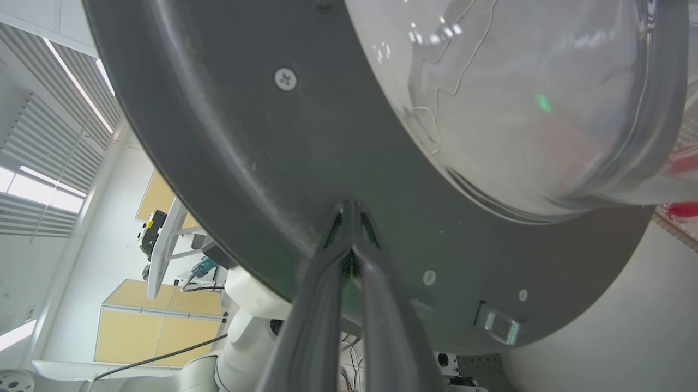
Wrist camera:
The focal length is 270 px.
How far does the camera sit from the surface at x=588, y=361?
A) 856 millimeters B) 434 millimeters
B)

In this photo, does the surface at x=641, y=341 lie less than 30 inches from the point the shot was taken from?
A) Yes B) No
A)

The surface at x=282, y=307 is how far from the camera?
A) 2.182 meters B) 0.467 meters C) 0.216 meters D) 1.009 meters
C)

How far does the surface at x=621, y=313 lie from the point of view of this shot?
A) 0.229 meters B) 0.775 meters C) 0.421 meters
C)

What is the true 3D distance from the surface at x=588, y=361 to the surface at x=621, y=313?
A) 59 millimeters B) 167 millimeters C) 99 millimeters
C)

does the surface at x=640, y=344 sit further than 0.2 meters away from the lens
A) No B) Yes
B)

